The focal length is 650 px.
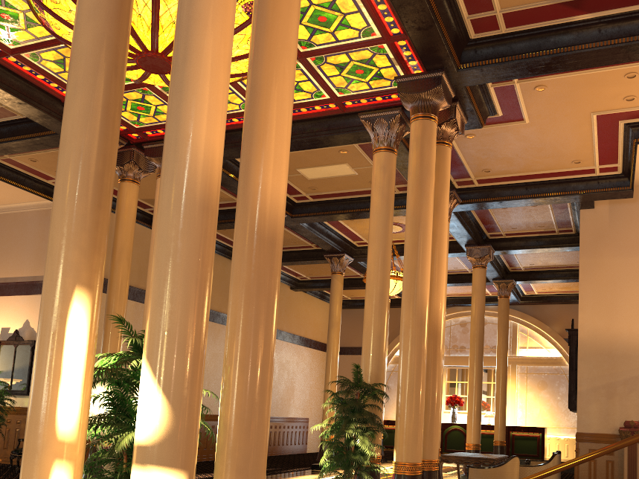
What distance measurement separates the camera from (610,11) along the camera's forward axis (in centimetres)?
773

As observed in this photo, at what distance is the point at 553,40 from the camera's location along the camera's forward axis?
813 centimetres

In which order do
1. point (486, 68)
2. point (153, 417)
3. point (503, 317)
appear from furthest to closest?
point (503, 317)
point (486, 68)
point (153, 417)

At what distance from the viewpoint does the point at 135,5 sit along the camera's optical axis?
7586 millimetres

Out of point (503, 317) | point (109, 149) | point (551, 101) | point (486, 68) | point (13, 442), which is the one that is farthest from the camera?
point (503, 317)

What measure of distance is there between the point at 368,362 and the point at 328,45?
424 cm

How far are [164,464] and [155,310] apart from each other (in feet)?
2.81

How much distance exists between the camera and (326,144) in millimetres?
11087

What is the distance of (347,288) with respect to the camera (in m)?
22.7

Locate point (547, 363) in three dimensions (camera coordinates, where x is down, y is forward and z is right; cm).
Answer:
(450, 2300, 848)

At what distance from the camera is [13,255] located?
54.2 feet

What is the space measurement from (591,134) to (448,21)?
13.5ft

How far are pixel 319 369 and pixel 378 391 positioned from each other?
17.5 m

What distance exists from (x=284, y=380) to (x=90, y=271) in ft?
62.6

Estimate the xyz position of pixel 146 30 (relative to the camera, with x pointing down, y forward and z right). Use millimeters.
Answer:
(-2322, 7863, -1963)

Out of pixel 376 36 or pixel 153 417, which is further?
pixel 376 36

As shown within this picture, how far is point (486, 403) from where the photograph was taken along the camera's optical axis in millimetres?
23595

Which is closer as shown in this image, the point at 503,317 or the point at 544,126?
the point at 544,126

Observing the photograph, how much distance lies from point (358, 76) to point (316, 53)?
82cm

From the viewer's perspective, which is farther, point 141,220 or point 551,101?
point 141,220

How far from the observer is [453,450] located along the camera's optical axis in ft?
68.3

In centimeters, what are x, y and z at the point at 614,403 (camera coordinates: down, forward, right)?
(315, 1198, 580)

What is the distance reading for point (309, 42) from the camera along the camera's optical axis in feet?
28.8
